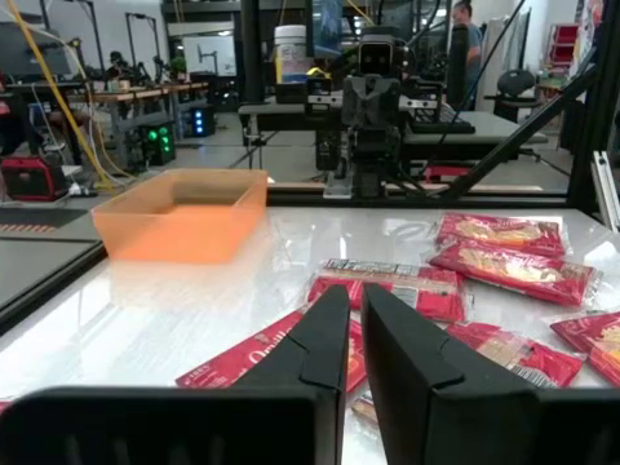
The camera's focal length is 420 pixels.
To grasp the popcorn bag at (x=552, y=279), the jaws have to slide right.
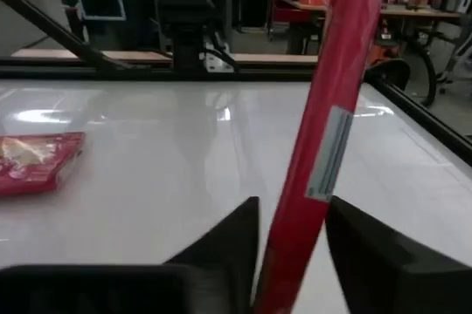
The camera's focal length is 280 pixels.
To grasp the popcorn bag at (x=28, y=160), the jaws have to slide left.
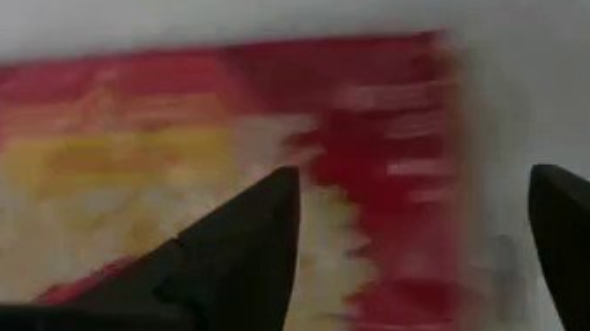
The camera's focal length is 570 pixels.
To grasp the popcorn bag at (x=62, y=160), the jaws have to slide left.
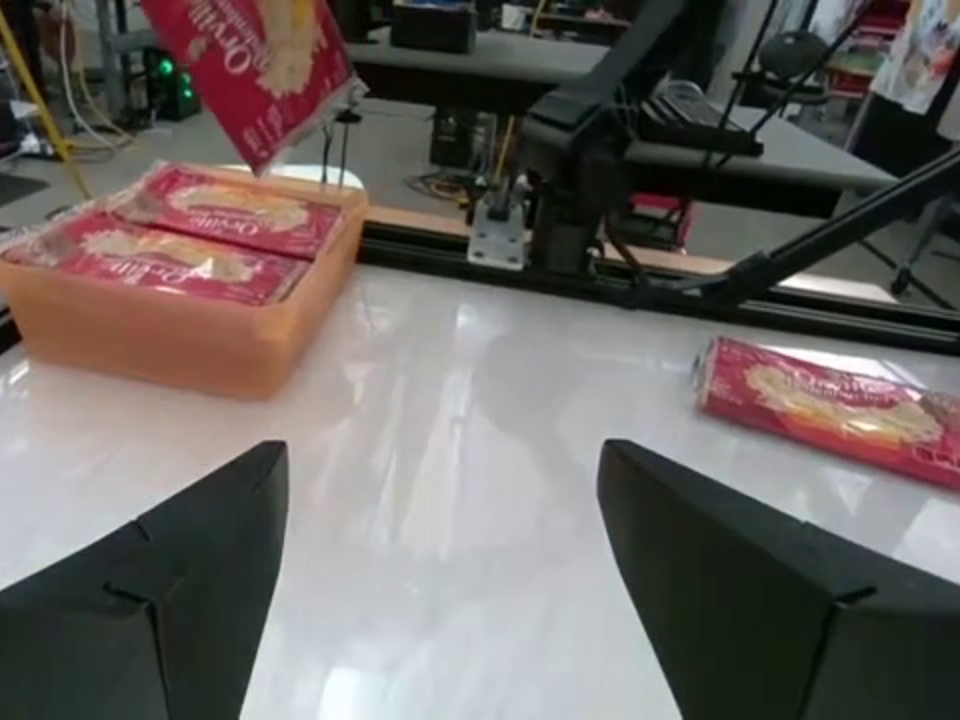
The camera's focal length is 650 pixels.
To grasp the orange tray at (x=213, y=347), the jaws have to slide left.
